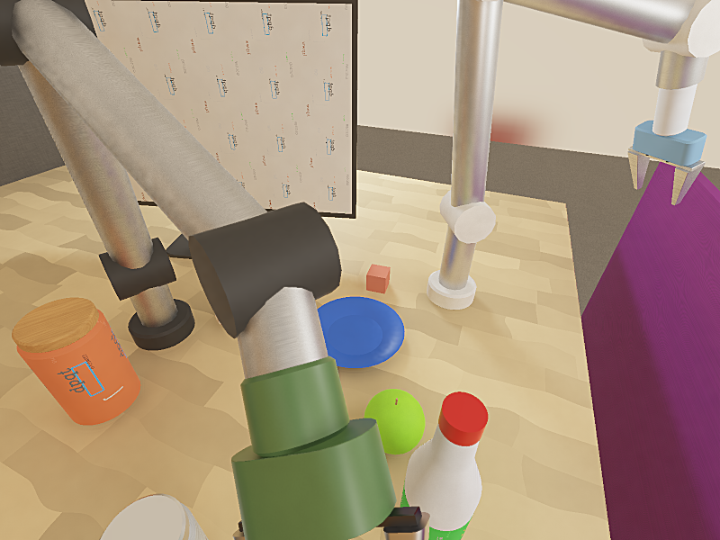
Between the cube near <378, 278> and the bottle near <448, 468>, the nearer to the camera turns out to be the bottle.
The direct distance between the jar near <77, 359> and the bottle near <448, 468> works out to 16.3 inches.
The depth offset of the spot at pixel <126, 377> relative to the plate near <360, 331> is -5.2 inches.
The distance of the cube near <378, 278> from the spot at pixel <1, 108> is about 48.1 inches.
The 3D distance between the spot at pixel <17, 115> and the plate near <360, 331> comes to 49.4 inches.
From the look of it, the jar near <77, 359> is 16.1 inches from the camera.
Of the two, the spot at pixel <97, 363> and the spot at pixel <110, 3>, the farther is the spot at pixel <110, 3>.
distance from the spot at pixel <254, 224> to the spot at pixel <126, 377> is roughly 15.2 inches
